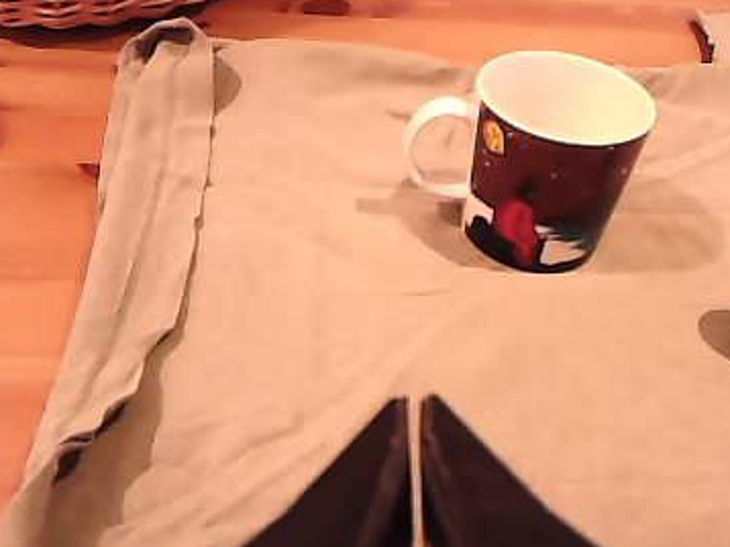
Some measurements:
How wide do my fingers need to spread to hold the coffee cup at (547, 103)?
Maybe 9.8 cm.
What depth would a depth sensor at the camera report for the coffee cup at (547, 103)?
Depth: 44.1 cm.
